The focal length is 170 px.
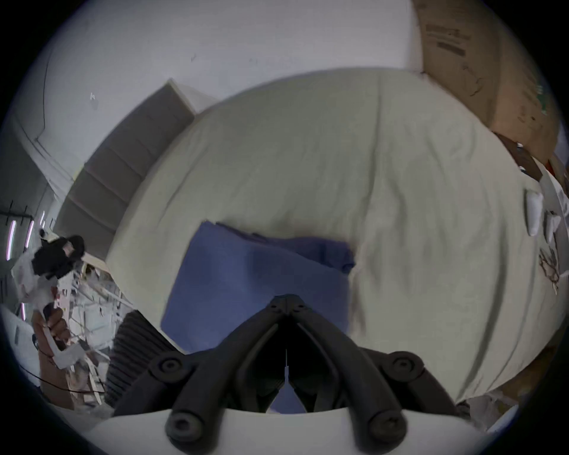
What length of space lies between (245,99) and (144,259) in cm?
67.0

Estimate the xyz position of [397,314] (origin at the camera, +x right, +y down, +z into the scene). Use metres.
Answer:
(0.114, 0.087, 0.130)

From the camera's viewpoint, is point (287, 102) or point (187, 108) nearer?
point (287, 102)

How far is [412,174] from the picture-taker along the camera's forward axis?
18.9 cm

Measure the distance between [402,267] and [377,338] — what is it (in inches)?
3.06

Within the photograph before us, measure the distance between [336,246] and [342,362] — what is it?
130 mm

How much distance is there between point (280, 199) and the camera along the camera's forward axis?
0.240m

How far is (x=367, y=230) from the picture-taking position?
179mm

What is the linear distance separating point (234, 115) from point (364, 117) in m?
0.427

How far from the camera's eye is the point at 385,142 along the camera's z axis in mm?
229

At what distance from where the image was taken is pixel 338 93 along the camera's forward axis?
353mm

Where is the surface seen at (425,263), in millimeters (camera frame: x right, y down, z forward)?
(154, 39, 140)

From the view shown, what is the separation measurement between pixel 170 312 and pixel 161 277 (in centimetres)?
7.4

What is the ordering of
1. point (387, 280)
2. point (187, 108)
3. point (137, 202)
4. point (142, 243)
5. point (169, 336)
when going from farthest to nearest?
point (187, 108)
point (137, 202)
point (142, 243)
point (169, 336)
point (387, 280)

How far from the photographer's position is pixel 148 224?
1.181ft

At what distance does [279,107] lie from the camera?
398 millimetres

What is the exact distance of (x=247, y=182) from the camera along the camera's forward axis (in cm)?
28.1

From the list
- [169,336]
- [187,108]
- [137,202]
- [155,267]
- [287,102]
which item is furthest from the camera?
[187,108]

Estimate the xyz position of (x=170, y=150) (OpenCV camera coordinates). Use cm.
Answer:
(-51.7, -35.2, 59.5)

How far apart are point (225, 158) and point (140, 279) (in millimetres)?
345

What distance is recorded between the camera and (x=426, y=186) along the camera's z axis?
0.174 meters

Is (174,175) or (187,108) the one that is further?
(187,108)
